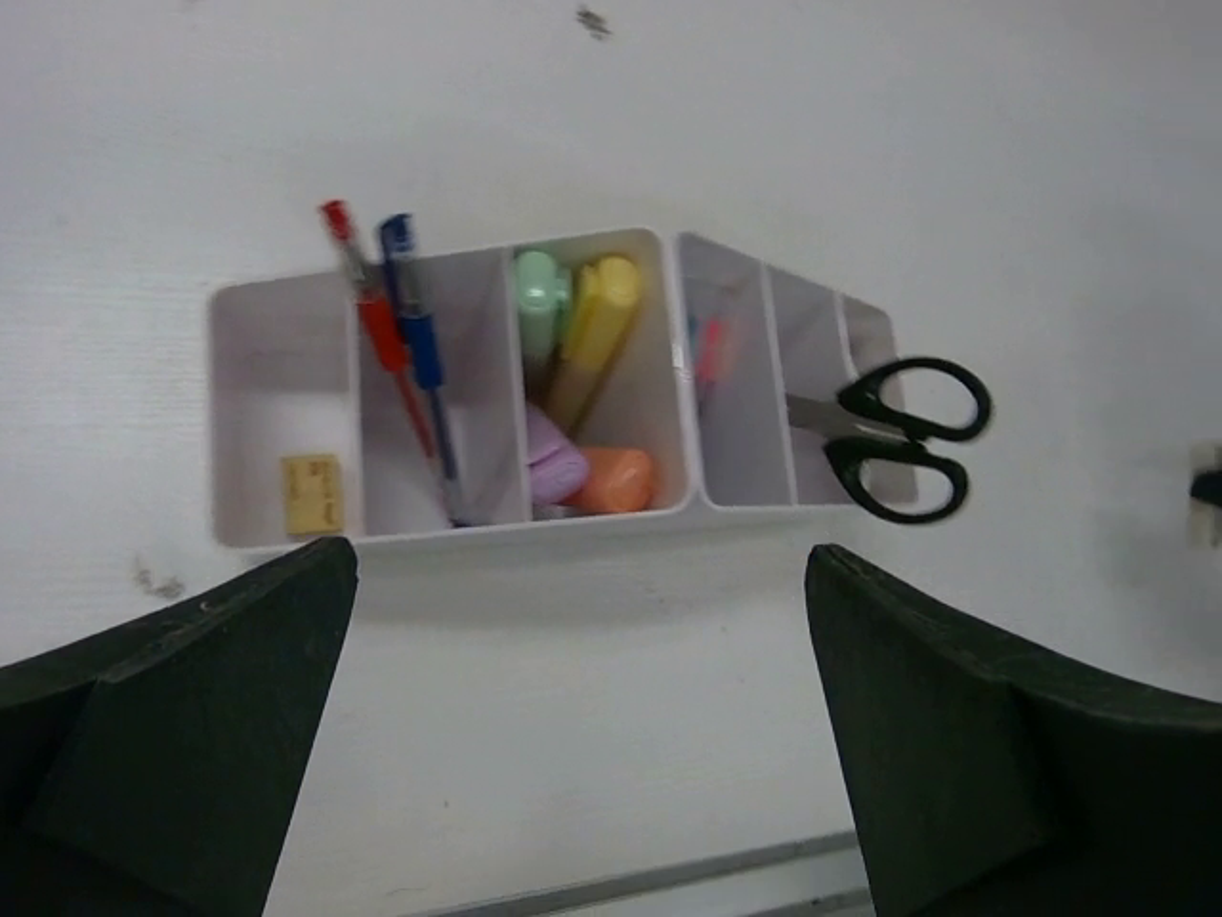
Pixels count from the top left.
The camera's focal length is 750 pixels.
For the yellow marker at column 608, row 285, the width is 0.019 m.
Relative to the camera, the white organizer sits at a depth of 0.319 m.
The blue pen sits 0.231 m from the camera.
Out of the yellow marker at column 608, row 285 and the small pale eraser at column 312, row 476, closest to the camera is the yellow marker.
